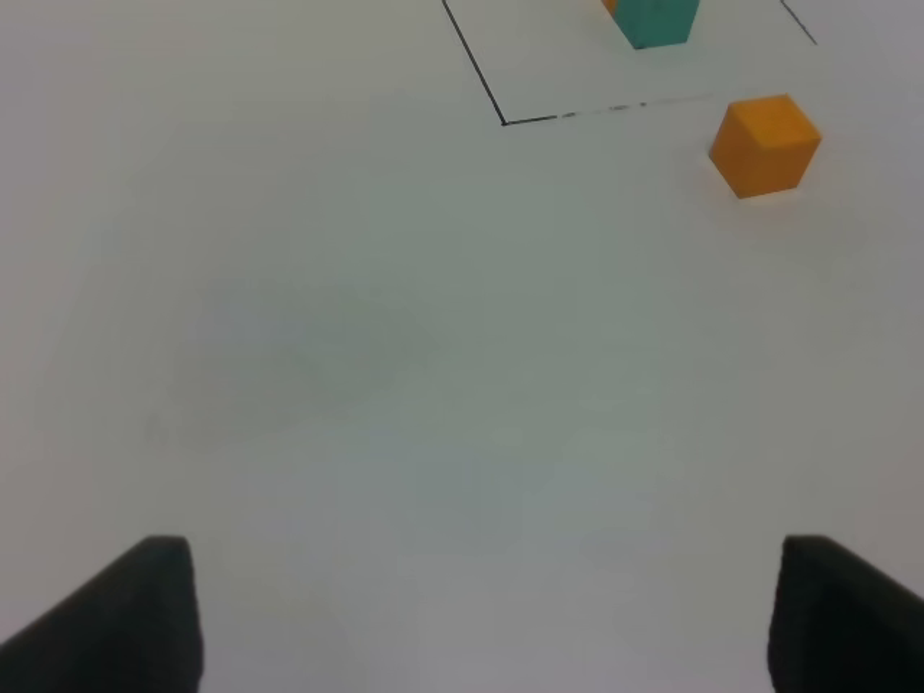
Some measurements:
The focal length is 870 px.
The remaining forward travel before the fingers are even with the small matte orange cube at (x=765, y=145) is 37.5 centimeters.
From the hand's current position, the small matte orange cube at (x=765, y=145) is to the right.
